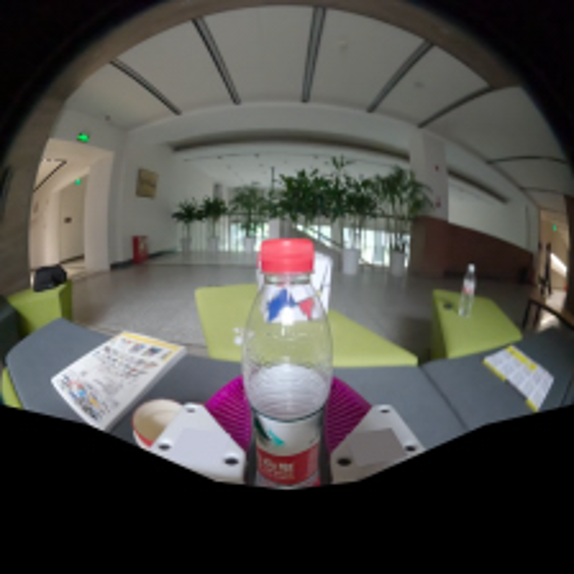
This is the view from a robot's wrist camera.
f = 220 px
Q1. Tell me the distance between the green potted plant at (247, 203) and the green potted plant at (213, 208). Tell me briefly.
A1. Around 0.904 meters.

